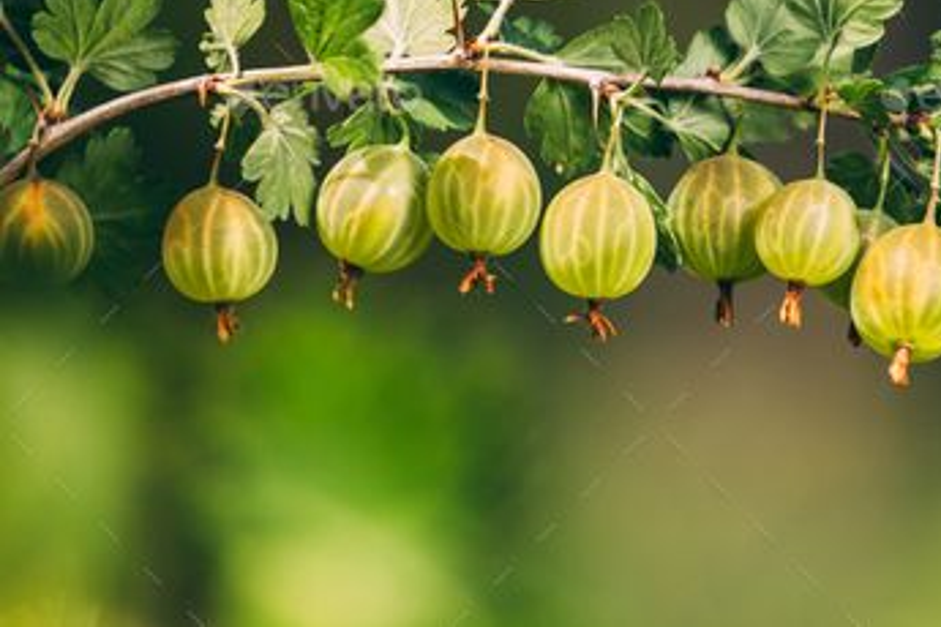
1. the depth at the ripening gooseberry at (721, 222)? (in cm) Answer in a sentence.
The ripening gooseberry at (721, 222) lies at roughly 35 cm from the camera.
